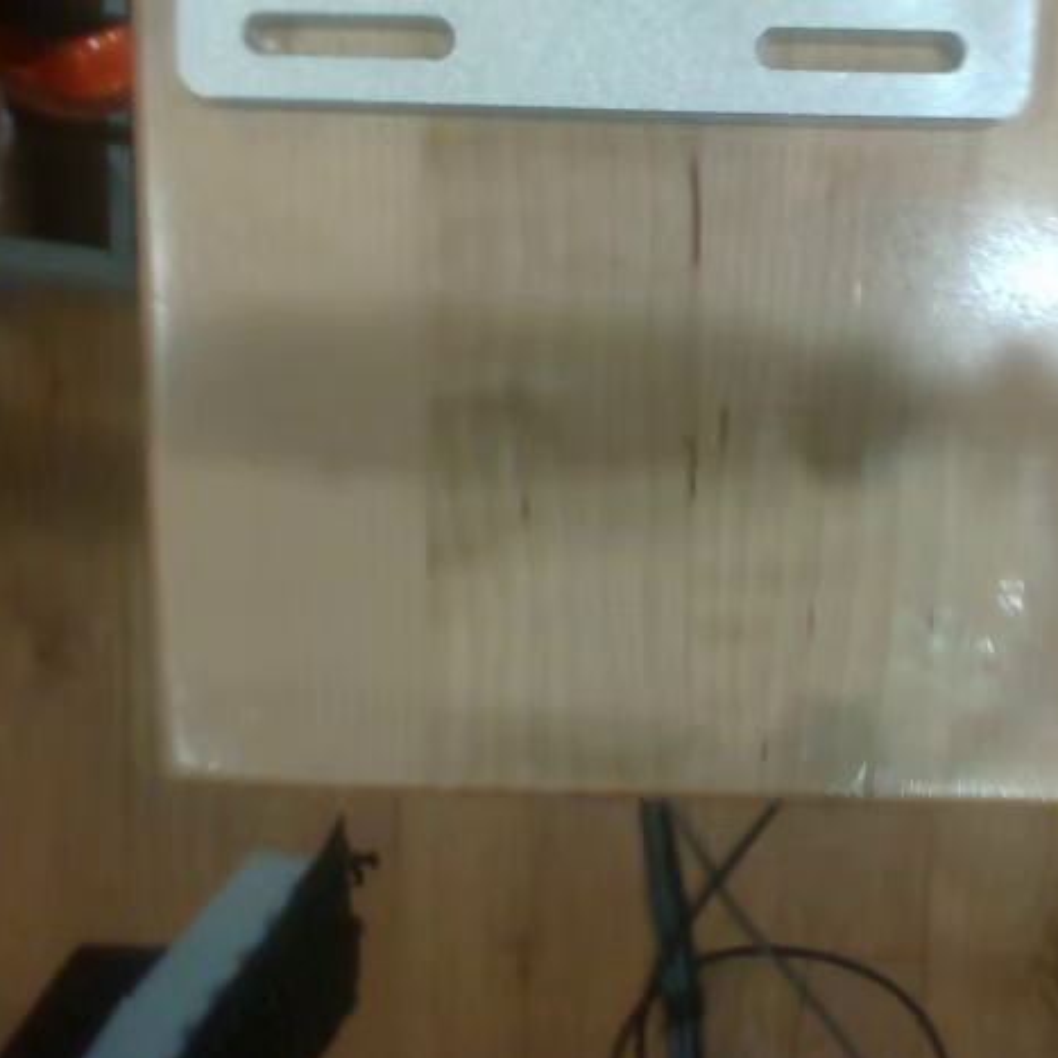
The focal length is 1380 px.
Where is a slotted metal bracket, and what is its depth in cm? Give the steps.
Position in the image: (606, 55)
Edges: (177, 62), (1034, 62)
Span in pixels = 1034 - 177 = 857 px
Actual span ≈ 12.9 cm
Depth = focal length · actual span / span in pixels = 1380 · 12.9 / 857 = 20.8 cm
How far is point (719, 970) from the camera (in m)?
1.071
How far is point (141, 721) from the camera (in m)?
1.055
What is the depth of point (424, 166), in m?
0.216
